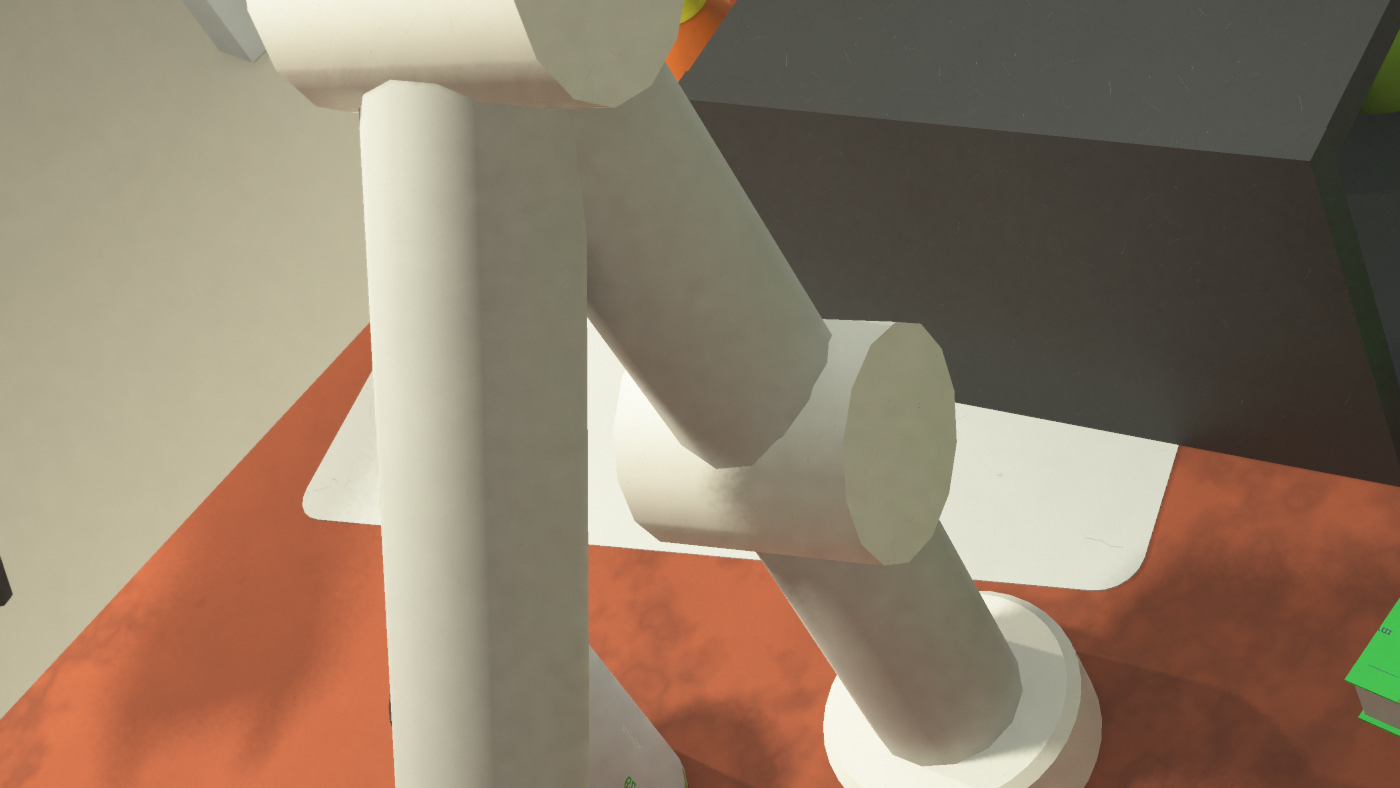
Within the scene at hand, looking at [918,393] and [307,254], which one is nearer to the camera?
[918,393]

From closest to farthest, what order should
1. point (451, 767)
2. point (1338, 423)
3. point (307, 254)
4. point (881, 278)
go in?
1. point (451, 767)
2. point (1338, 423)
3. point (881, 278)
4. point (307, 254)

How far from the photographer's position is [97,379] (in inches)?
99.35

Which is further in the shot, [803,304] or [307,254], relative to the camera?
[307,254]

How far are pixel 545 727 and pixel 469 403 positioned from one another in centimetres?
10.5

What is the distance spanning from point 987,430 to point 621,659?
178 millimetres

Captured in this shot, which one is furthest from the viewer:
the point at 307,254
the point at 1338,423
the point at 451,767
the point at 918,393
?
the point at 307,254

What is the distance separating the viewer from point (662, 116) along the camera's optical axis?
1.796 ft

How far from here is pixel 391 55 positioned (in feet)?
1.652

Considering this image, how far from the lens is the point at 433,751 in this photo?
59.8cm

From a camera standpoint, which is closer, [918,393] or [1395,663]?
[918,393]

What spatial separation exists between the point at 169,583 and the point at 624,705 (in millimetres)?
337

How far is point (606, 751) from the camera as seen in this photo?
0.773 meters

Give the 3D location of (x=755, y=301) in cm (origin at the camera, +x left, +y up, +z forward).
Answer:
(-1.5, 2.5, 59.2)

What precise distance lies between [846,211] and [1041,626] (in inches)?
6.95

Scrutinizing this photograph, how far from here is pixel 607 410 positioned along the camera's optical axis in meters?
0.988

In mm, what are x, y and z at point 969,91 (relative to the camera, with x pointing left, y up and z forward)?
(-95, 107, 758)

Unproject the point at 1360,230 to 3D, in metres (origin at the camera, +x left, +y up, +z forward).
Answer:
(-0.262, 0.065, 0.855)

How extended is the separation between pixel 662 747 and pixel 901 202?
22.5cm

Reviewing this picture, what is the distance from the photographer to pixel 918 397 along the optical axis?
650 mm

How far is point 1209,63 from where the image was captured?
0.718 metres

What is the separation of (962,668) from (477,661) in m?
0.205

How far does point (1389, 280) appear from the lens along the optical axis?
0.833m
